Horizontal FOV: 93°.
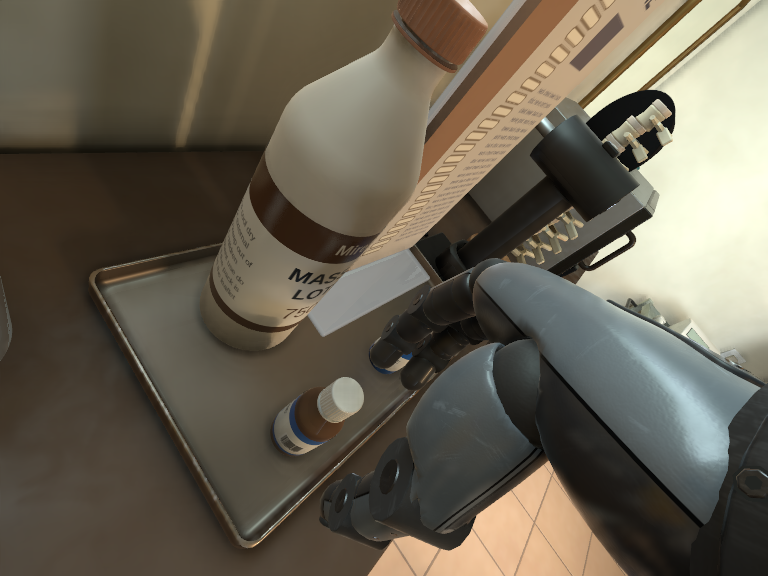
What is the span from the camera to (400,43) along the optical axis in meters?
0.142

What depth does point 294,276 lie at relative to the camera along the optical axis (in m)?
0.207

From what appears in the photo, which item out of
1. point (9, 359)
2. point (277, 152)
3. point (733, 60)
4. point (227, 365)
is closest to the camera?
point (277, 152)

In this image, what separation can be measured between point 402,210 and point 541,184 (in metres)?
0.184

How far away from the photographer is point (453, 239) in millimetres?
572

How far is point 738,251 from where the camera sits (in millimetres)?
1787

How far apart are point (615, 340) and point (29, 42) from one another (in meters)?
0.349

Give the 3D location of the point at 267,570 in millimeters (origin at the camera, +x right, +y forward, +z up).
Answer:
(-70, 220, -171)

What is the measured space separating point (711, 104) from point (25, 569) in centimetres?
248.3

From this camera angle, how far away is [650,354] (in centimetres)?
6.3

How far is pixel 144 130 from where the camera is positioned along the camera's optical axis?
32.4 cm

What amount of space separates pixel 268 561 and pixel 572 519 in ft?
6.614

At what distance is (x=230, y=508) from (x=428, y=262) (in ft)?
1.083

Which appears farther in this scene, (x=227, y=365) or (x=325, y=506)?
(x=227, y=365)

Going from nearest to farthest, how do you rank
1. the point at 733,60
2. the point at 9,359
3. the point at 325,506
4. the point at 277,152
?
the point at 325,506 < the point at 277,152 < the point at 9,359 < the point at 733,60

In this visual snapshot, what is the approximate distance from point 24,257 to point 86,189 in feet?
0.240

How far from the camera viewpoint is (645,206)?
0.540 meters

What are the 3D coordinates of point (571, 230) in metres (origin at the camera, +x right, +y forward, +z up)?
(0.250, 0.484, 0.077)

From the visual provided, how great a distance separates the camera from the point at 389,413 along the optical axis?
1.025 feet

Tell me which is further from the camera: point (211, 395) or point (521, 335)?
point (211, 395)

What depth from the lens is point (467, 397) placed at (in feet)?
0.276

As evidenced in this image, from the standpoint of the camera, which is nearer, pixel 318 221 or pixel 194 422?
pixel 318 221

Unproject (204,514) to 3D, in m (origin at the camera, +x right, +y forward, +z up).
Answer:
(-0.107, 0.217, -0.135)
